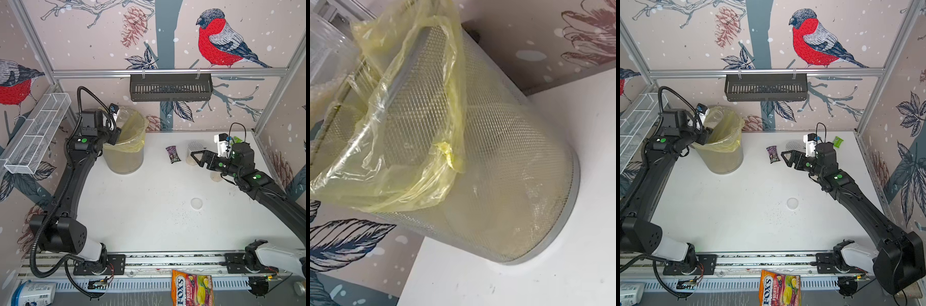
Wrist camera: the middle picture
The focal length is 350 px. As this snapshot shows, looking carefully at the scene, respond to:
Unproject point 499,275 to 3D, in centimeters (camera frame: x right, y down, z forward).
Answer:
(6.0, 17.5, 52.1)

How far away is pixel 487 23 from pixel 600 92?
9.99 inches

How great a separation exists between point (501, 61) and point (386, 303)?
0.55 meters

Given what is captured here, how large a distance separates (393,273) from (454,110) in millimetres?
562

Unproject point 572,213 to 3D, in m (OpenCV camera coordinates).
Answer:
(0.154, 0.078, 0.462)

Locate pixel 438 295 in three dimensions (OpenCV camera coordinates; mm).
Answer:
(-39, 241, 632)

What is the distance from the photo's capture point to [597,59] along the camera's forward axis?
606 millimetres

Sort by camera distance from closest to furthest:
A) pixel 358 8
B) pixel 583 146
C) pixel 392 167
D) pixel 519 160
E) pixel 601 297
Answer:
pixel 392 167 → pixel 601 297 → pixel 519 160 → pixel 583 146 → pixel 358 8

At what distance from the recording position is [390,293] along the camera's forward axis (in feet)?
2.64

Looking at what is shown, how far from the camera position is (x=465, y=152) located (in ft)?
1.18

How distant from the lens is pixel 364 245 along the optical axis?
791mm

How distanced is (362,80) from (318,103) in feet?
0.57

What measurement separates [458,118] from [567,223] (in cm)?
21.6

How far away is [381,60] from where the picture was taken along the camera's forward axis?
52.9 centimetres

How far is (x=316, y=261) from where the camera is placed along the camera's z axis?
29.31 inches

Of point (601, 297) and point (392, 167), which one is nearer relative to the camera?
point (392, 167)

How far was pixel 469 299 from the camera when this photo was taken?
0.55 m

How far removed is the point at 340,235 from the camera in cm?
76.9

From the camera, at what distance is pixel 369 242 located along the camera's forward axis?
79.6cm

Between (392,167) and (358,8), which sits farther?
(358,8)

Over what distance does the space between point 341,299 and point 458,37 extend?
23.80 inches

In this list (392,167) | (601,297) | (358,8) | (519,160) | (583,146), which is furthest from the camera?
(358,8)
